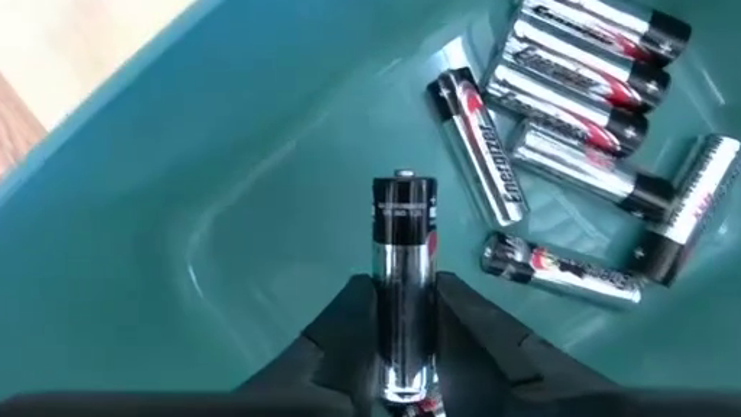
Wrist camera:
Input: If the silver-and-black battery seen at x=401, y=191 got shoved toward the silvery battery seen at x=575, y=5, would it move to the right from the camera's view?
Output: yes
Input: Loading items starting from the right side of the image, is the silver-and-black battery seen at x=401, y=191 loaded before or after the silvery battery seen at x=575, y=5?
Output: after
